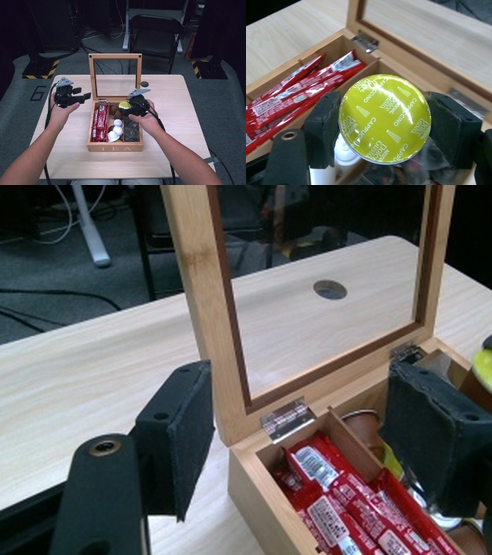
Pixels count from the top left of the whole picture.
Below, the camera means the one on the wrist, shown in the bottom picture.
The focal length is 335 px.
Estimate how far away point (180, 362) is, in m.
0.361
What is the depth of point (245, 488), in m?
0.225
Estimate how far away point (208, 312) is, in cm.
17.7
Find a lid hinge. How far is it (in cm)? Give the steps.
Pixel: (288, 415)
Opposite edges: (266, 431), (308, 407)
Span in the image = sqrt((308 - 266)^2 + (431 - 407)^2) = 48 px
Physical span ≈ 3.6 cm
Depth = focal length * physical span / span in the image = 335 * 3.6 / 48 = 25.1 cm
